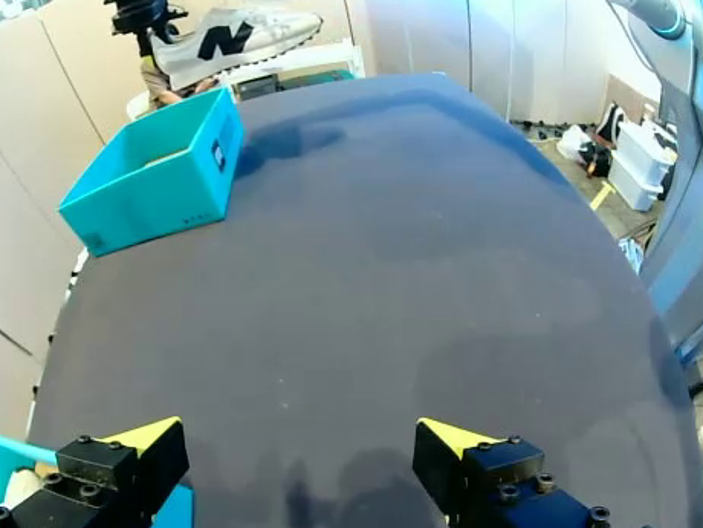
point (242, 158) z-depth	650 mm
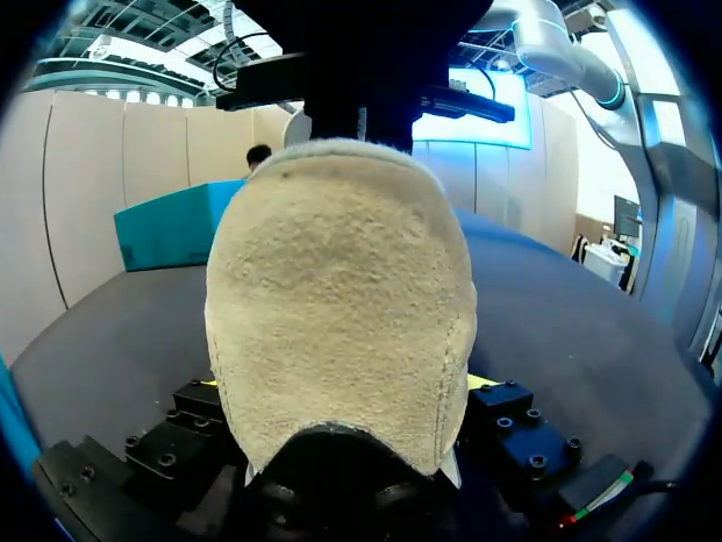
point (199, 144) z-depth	1848 mm
